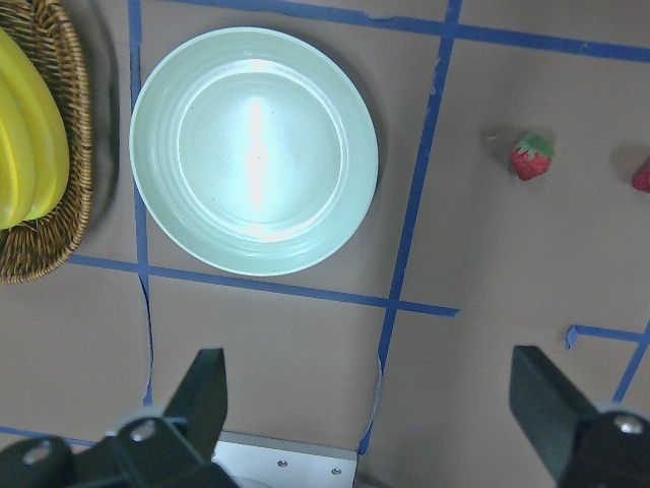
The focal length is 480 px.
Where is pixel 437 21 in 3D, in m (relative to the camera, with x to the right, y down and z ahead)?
(0.076, -0.161, 0.346)

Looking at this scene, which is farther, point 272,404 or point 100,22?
point 272,404

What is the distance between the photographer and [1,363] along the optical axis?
505 mm

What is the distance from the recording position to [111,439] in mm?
98

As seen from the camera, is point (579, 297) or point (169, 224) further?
point (579, 297)

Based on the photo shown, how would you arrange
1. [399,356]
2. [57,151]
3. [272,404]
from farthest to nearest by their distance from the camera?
1. [272,404]
2. [399,356]
3. [57,151]

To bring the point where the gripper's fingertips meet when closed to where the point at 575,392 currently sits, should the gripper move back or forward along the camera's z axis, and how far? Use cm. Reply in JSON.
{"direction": "back", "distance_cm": 4.5}

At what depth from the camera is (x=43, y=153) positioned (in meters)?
0.36

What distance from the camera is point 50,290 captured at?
46.3 centimetres

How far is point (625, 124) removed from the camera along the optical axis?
0.37 metres

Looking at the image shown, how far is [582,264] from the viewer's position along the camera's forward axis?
414 mm

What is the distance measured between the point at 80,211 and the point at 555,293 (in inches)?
16.22

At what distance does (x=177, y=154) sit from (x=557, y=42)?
0.994 feet

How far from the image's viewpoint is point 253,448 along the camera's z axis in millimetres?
512

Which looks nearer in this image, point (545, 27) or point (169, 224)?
point (545, 27)

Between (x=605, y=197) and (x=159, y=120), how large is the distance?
1.199ft

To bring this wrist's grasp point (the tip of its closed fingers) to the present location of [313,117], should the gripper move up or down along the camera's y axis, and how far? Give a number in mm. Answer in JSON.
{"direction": "up", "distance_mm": 136}

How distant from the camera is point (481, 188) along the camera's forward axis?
0.39 metres

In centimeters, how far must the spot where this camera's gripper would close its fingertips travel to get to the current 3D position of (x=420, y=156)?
25.9

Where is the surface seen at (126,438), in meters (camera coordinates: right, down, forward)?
(-0.042, 0.040, 0.096)

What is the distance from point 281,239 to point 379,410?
0.713ft

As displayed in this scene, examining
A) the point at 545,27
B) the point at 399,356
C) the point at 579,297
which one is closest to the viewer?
the point at 545,27

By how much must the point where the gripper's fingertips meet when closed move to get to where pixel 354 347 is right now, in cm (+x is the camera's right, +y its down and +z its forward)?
(1.0, 6.4, 30.6)

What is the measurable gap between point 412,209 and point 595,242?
0.521 ft

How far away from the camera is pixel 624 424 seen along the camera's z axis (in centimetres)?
9.9

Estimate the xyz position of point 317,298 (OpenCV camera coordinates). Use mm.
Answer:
(-15, 52, 446)

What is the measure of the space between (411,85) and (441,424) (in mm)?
342
